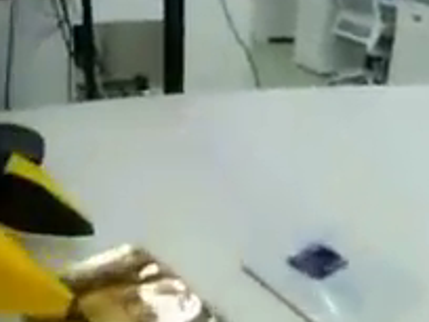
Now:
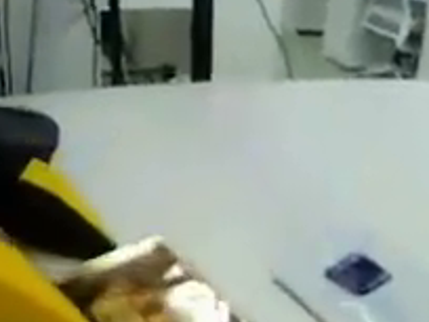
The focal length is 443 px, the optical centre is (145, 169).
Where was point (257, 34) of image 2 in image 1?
[226, 46]
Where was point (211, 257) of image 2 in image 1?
[183, 255]
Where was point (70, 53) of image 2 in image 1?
[44, 66]
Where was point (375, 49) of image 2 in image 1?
[346, 54]
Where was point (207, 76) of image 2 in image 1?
[179, 88]
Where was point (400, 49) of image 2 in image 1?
[371, 53]
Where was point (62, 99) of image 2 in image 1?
[41, 115]
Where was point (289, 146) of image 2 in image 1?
[255, 151]
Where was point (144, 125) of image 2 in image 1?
[120, 136]
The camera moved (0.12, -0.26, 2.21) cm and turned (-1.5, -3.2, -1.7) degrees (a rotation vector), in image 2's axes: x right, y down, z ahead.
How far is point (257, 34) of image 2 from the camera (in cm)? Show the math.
Same point in image 1: (226, 46)
Lens distortion: too large to triangulate
Depth by eye ≈ 179.9 cm
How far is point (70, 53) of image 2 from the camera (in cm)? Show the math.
Same point in image 1: (44, 66)
Lens distortion: small
Without the rotation = (44, 66) rotated by (1.5, 3.2, 1.7) degrees = (72, 52)
Parallax in x = 72 - 70 = 2 px, too small to triangulate
Depth by eye ≈ 162.2 cm
